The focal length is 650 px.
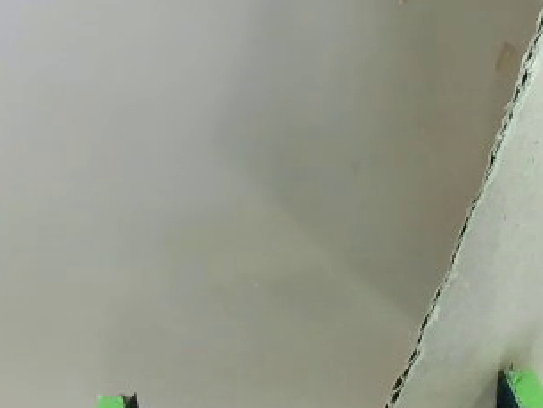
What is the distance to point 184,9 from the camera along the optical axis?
27.4cm

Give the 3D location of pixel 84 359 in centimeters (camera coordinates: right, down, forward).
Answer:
(-9.7, 8.0, 31.9)

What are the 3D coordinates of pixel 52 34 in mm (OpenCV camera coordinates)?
(-101, -78, 280)

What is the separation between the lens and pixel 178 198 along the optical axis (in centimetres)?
29.5

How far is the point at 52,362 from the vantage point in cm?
32.0

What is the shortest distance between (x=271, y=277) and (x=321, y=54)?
10.5cm

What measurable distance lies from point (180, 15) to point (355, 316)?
16.1 cm

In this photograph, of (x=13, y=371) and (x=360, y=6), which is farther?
(x=13, y=371)

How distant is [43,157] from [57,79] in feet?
0.125

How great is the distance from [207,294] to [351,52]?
13.1 cm

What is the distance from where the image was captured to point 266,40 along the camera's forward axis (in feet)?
0.904

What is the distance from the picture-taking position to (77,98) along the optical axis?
0.940ft

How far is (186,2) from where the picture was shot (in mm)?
274

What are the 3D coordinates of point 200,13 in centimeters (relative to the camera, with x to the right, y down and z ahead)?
(-3.1, -8.4, 27.4)

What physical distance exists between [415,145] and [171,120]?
110 millimetres

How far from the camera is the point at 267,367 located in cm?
31.3

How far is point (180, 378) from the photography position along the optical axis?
0.317 metres

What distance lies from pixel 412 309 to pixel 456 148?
0.079 m

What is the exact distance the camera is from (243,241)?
298 mm
